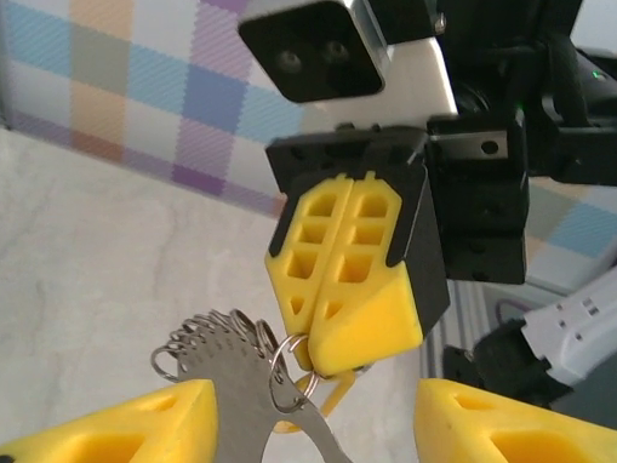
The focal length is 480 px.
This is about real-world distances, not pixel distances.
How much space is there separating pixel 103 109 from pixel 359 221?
2.312ft

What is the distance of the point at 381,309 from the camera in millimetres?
141

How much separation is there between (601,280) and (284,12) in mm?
427

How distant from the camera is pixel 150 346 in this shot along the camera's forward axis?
0.513m

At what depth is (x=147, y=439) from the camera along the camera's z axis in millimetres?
70

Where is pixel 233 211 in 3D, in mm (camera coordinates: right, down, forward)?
(-113, -30, 718)

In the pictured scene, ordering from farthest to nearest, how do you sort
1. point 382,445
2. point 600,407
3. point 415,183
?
1. point 600,407
2. point 382,445
3. point 415,183

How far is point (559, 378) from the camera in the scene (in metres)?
0.441

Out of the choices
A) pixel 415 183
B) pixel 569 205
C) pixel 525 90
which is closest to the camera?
pixel 415 183

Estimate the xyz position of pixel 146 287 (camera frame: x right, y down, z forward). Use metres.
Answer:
(-0.193, 0.067, 0.568)

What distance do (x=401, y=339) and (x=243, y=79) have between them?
0.602 metres

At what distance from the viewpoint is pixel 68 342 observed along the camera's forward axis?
0.488m

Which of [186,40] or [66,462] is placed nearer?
[66,462]

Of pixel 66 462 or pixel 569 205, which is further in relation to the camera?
pixel 569 205

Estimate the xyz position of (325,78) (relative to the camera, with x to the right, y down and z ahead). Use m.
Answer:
(0.006, -0.053, 0.163)

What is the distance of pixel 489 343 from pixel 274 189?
42.4 cm

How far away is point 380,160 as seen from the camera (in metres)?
0.167

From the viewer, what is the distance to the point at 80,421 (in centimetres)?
7.4

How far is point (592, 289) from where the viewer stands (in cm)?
44.3

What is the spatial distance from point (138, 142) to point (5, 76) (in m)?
0.217

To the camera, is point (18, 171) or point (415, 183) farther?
point (18, 171)

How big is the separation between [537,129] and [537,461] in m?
0.204

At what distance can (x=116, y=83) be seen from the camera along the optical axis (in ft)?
2.339
